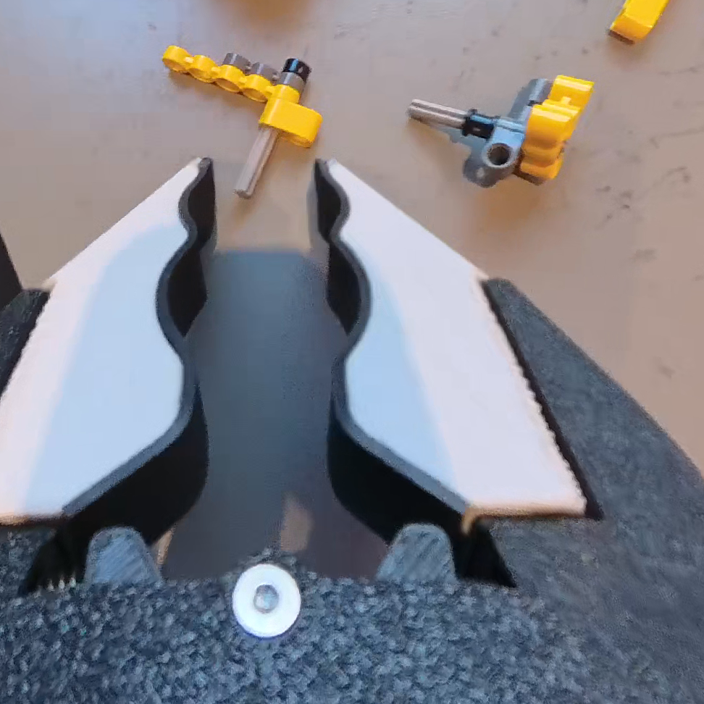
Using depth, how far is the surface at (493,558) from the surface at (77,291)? 0.068 meters.
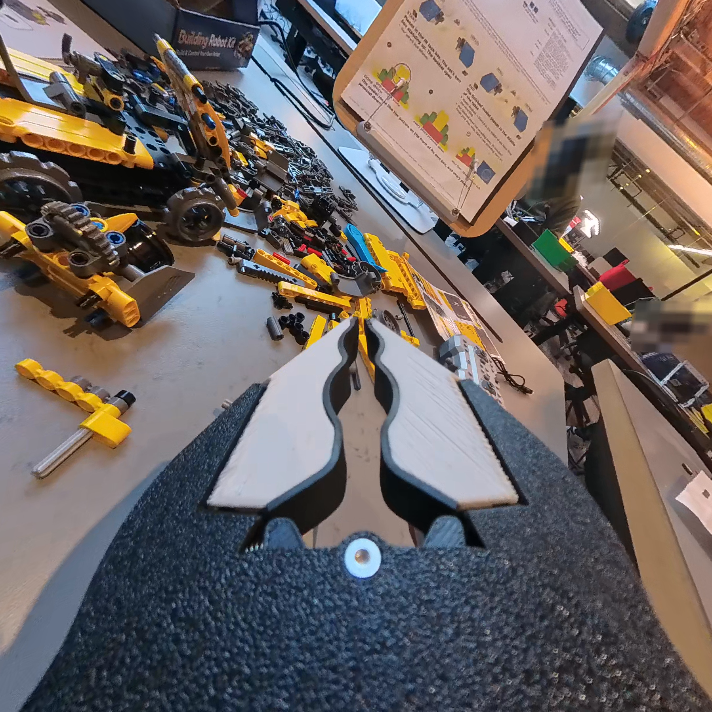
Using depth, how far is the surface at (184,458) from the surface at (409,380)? 0.062 meters.
